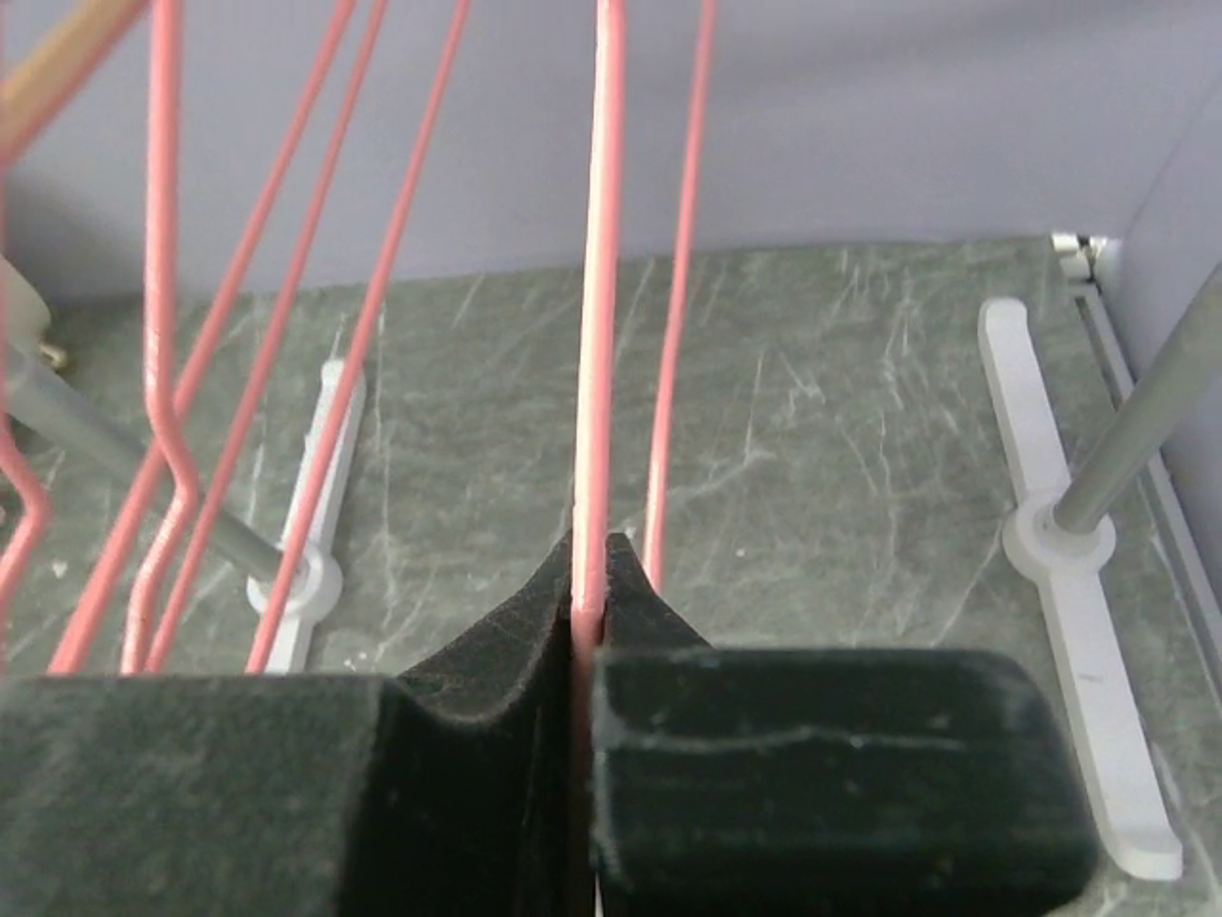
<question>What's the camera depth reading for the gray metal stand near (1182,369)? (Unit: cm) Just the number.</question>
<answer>31.0</answer>
